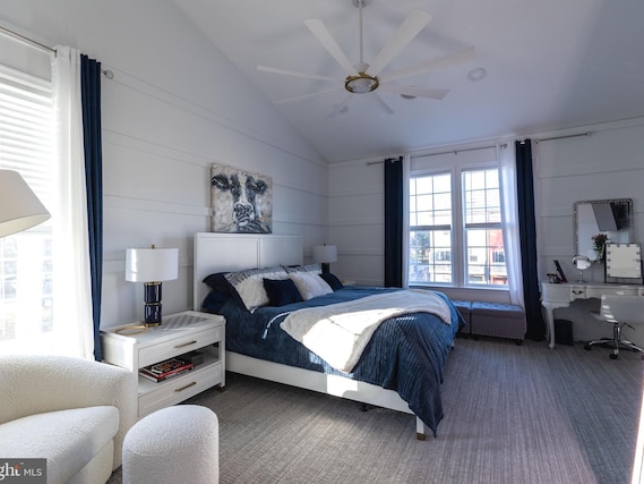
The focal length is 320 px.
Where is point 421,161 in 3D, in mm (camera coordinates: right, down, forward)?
(1575, -1262, 4981)

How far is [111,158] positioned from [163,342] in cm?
151

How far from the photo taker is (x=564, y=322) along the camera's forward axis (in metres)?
3.88

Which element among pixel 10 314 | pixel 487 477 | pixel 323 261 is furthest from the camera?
pixel 323 261

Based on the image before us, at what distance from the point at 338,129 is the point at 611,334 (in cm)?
444

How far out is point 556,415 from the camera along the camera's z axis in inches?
90.5

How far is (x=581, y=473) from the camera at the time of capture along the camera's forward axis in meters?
1.72

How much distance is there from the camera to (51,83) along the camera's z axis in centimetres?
225

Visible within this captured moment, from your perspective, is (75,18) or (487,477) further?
(75,18)

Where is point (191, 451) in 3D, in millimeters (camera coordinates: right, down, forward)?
(-570, 921, 1421)

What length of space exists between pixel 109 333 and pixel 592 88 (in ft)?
17.0

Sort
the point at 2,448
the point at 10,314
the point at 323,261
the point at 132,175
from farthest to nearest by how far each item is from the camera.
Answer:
the point at 323,261 > the point at 132,175 > the point at 10,314 > the point at 2,448

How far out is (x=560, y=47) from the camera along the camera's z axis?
9.62 ft

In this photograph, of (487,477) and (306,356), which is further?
(306,356)

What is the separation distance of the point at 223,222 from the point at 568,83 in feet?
13.3

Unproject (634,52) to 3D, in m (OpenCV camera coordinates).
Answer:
(2.90, -1.75, 2.88)

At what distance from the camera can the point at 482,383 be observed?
2.87 metres

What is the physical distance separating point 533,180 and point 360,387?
12.0ft

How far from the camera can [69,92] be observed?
2.23 meters

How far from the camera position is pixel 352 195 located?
549 centimetres

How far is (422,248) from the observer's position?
5023mm

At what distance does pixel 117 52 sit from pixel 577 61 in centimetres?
421
